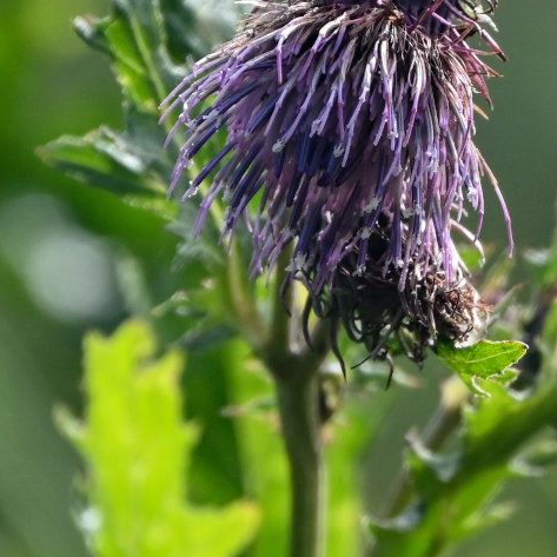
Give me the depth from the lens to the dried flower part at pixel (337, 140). 21.3 cm.
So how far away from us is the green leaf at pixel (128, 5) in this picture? 23.6 cm.
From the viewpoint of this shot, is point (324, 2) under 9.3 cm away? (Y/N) N.
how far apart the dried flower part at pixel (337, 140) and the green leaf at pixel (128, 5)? 3.5 cm.
